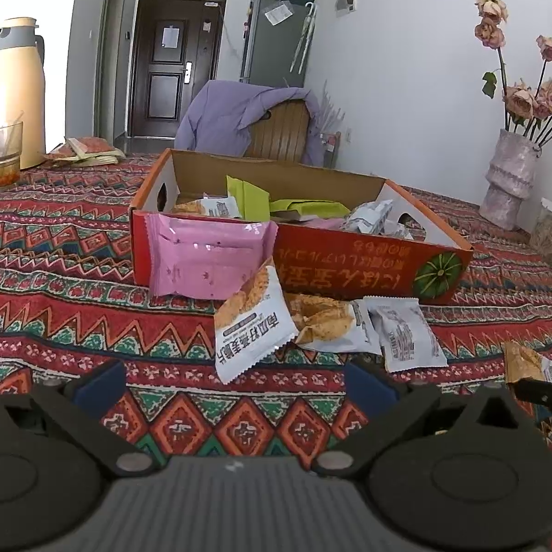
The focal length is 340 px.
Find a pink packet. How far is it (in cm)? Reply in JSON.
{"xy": [209, 261], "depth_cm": 25.2}
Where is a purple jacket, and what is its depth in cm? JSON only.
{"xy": [253, 114], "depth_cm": 116.2}
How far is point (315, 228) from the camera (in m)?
0.26
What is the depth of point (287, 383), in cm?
22.0
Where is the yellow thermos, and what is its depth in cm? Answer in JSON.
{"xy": [14, 92], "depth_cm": 46.7}
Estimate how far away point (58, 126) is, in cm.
230.8
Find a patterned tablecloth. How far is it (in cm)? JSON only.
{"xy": [56, 266], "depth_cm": 29.4}
